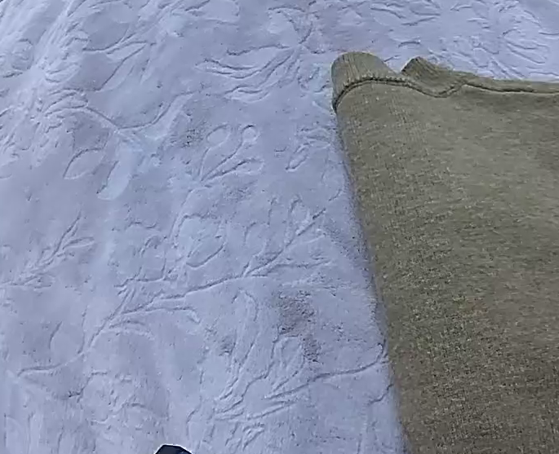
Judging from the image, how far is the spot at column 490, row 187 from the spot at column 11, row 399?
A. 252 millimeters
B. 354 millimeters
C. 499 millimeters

B. 354 millimeters

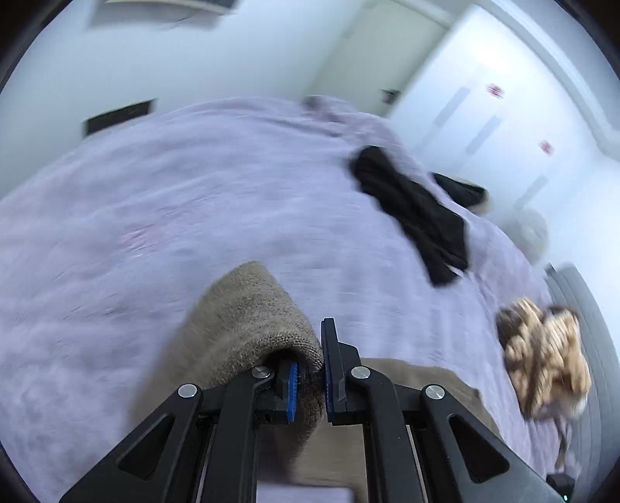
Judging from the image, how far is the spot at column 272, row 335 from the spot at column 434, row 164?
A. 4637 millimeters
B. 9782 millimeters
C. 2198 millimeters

C. 2198 millimeters

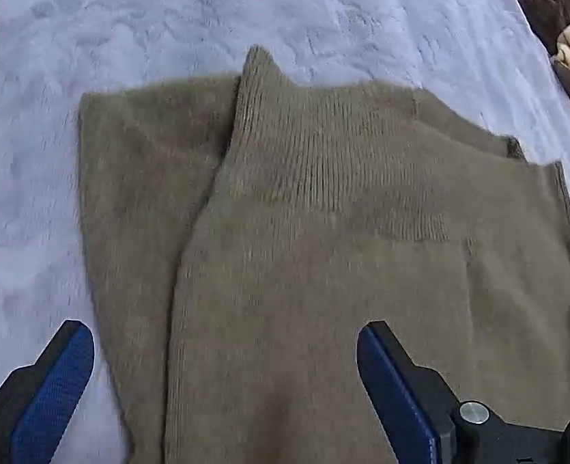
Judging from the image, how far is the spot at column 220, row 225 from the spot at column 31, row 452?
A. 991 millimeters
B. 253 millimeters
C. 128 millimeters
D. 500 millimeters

C. 128 millimeters

